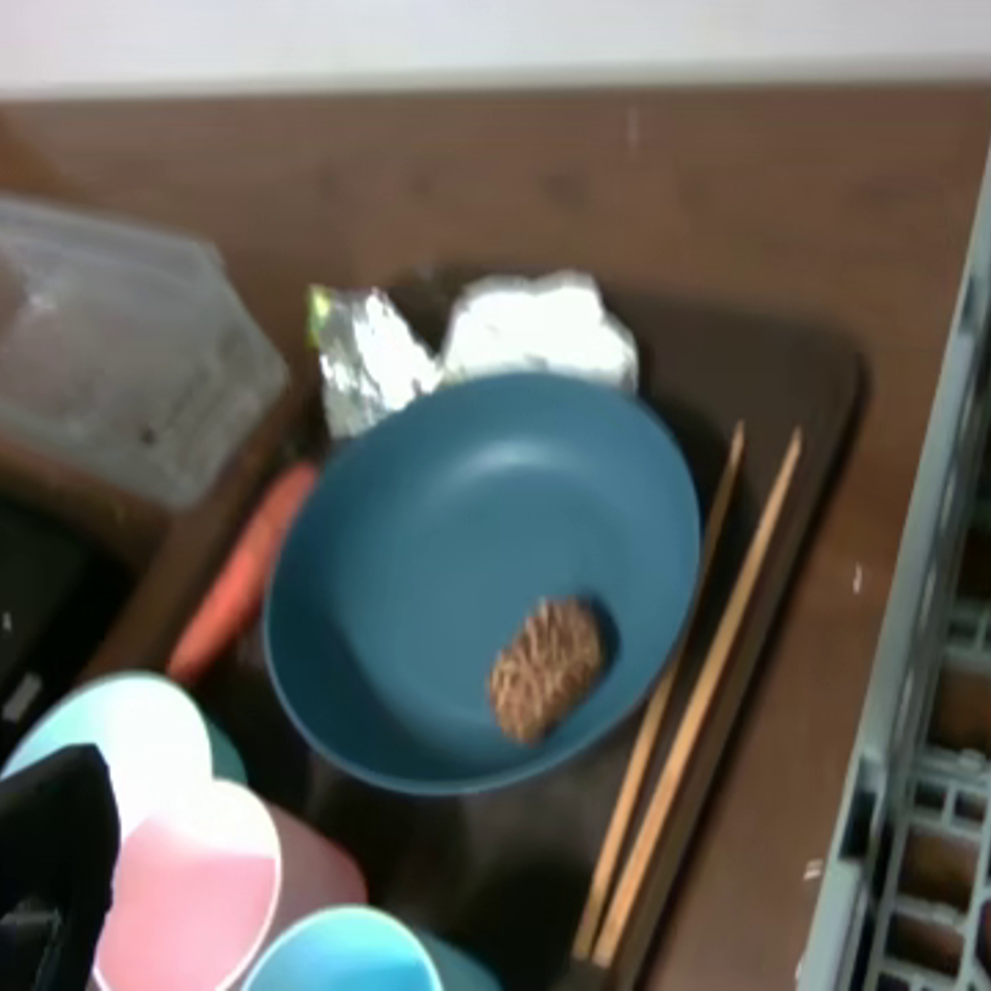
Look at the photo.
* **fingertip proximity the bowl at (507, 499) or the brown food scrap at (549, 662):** The brown food scrap
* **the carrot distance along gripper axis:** 32.1 cm
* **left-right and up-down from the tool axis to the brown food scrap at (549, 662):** Left 1.5 cm / down 15.3 cm
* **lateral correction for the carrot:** Left
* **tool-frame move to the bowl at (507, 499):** Left 4.0 cm / down 12.2 cm / forward 34.0 cm
